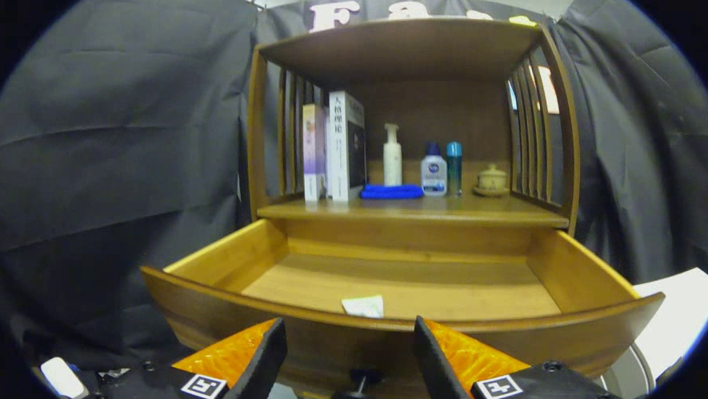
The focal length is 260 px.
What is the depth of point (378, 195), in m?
0.560
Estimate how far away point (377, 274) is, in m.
0.424
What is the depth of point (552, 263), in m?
0.311
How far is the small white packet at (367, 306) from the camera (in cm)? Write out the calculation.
Real span ≈ 5.0 cm
Endpoints: (344, 308), (383, 306)
Apparent span = √((383 - 344)² + (308 - 306)²) = 39 px
Distance from the camera = focal length · real span / apparent span = 260 · 5.0 / 39 = 33.3 cm
